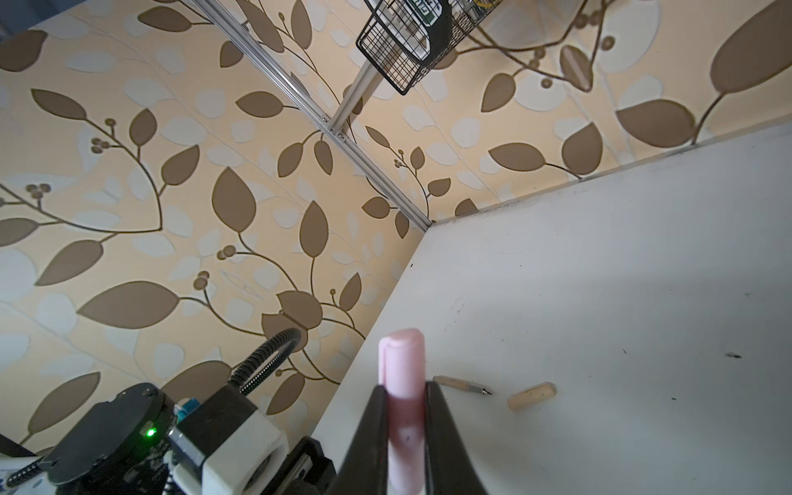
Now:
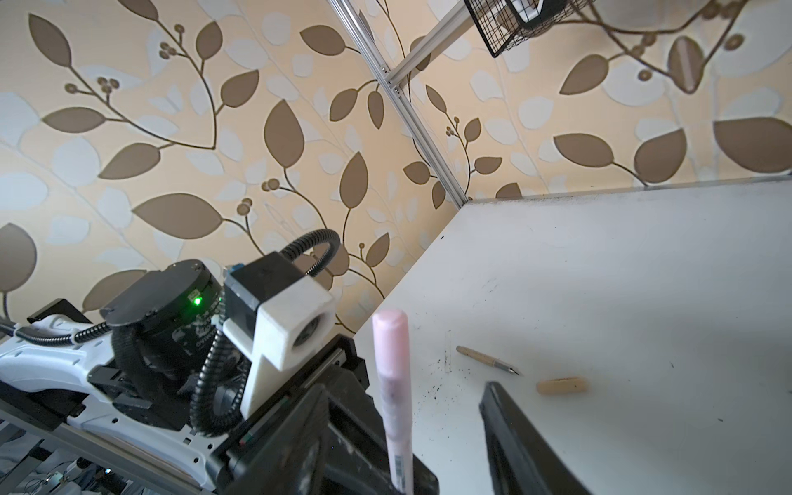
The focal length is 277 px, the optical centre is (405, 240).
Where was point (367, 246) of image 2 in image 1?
[339, 291]
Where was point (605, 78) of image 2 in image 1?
[515, 92]
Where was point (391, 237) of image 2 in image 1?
[362, 276]
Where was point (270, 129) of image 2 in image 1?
[218, 198]
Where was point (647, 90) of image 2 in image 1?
[552, 95]
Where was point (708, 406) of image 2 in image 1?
[661, 388]
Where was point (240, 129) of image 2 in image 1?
[186, 204]
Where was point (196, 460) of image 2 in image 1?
out of view
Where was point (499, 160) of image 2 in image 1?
[448, 180]
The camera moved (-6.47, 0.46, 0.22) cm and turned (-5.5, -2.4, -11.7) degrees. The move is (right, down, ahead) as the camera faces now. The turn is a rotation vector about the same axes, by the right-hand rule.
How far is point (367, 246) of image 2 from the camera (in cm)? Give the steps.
Same point in image 1: (339, 291)
Lens distortion: small
Corrected for the turn = (339, 291) rotated by (5.5, 2.4, 11.7) degrees = (346, 251)
Disparity in x = 346 - 367 = -21 px
Pixels from centre = 346 - 405 = -59 px
Depth = (focal length * move right - pixels from centre * move ahead) / disparity = (277 * (-6.47) - (-59) * 0.22) / (-21) = (-1792.19 - (-12.98)) / (-21) = -1779.21 / (-21) = 84.7 cm
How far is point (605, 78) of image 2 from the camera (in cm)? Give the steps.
Same point in image 1: (515, 92)
Lens distortion: small, but non-square pixels can throw off triangulation
Depth by eye ~ 45.8 cm
